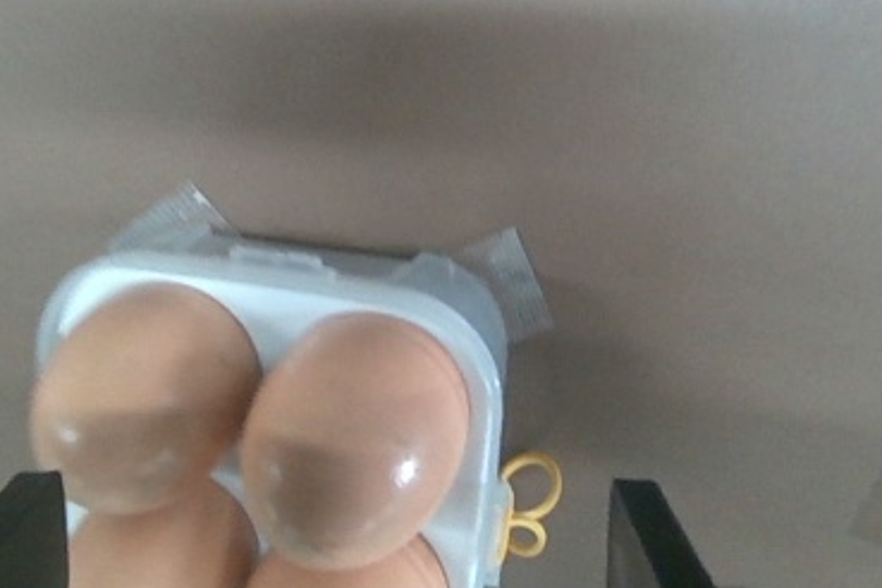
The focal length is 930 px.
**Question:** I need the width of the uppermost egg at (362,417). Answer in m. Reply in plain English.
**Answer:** The uppermost egg at (362,417) has a width of 0.040 m.

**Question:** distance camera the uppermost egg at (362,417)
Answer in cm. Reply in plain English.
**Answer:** In this image, the depth of the uppermost egg at (362,417) is roughly 16.9 cm.

